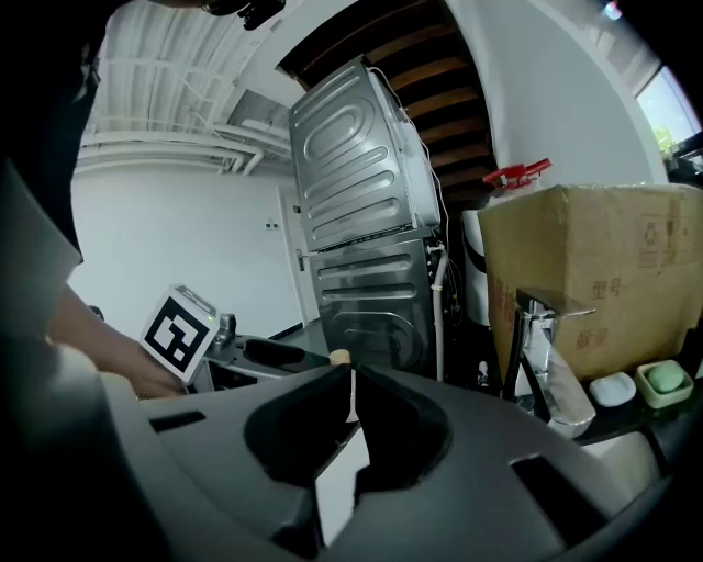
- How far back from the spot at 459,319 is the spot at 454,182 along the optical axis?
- 55.2 cm.
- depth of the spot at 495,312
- 42.0 cm.
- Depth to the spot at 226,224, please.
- 157.9 cm.
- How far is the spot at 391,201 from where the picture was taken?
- 47.6 cm.
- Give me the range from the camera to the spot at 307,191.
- 64.9 cm.
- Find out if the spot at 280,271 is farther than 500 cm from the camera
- No.
